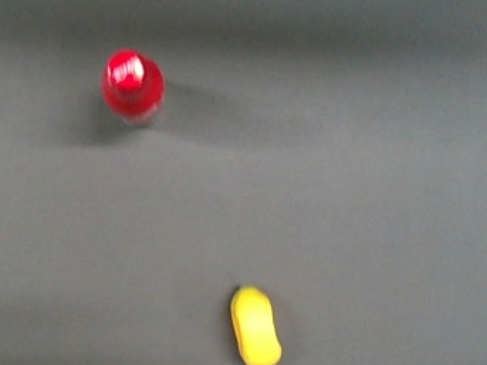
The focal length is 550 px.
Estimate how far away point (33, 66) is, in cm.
55.0
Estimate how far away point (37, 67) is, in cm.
55.0
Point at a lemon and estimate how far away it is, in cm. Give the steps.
Location: (256, 328)
Edges: (233, 332), (274, 323)
Size in the image = sqrt((274 - 233)^2 + (332 - 323)^2) = 42 px
True size: about 4.2 cm
Distance from the camera = focal length * true size / size in the image = 550 * 4.2 / 42 = 55.0 cm
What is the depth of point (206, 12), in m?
0.544
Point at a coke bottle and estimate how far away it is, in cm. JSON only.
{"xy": [132, 84], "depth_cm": 38.0}
